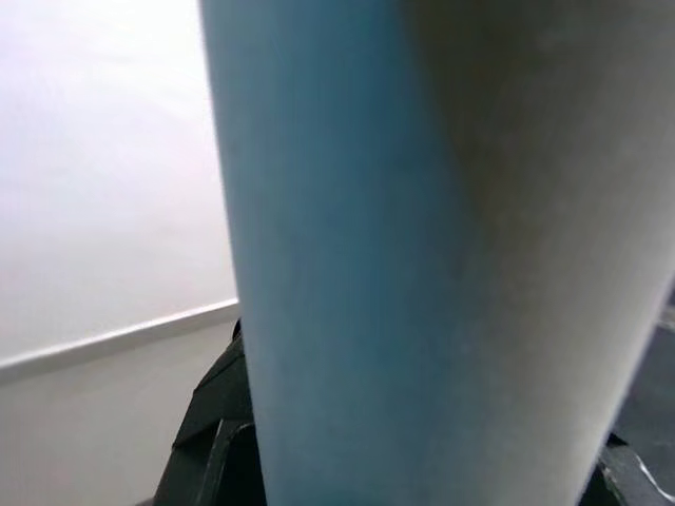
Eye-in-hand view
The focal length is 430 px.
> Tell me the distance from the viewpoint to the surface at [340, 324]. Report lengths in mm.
About 52 mm.
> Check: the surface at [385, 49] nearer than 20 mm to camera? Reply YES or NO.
NO.
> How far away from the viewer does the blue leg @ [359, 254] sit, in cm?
About 4.9 cm.
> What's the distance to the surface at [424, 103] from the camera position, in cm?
About 4.5 cm.
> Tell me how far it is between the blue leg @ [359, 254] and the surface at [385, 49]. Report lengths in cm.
About 2.2 cm.
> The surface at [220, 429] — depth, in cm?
About 6.5 cm.
